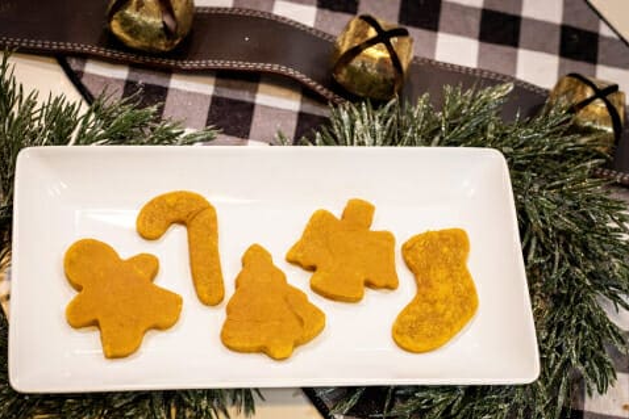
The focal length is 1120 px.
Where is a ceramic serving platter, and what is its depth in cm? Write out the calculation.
Pixel: (274, 225)
Edges: (13, 264), (523, 264)
Apparent size = 523 - 13 = 510 px
Physical size ≈ 28.0 cm
Distance from the camera = focal length * physical size / apparent size = 1120 * 28.0 / 510 = 61.5 cm
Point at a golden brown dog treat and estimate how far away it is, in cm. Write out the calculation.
Pixel: (436, 290)
Edges: (424, 351), (449, 229)
Apparent size = sqrt((449 - 424)^2 + (351 - 229)^2) = 125 px
Physical size ≈ 6.8 cm
Distance from the camera = focal length * physical size / apparent size = 1120 * 6.8 / 125 = 60.9 cm
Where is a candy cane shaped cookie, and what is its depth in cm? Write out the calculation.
Pixel: (196, 237)
Edges: (163, 193), (223, 298)
Apparent size = sqrt((223 - 163)^2 + (298 - 193)^2) = 121 px
Physical size ≈ 6.6 cm
Distance from the camera = focal length * physical size / apparent size = 1120 * 6.6 / 121 = 61.1 cm
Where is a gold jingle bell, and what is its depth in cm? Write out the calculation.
Pixel: (371, 58)
Edges: (370, 97), (374, 17)
Apparent size = sqrt((374 - 370)^2 + (97 - 17)^2) = 80 px
Physical size ≈ 4.7 cm
Distance from the camera = focal length * physical size / apparent size = 1120 * 4.7 / 80 = 65.8 cm
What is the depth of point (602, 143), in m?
0.66
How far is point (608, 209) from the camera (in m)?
0.64
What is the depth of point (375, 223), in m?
0.64
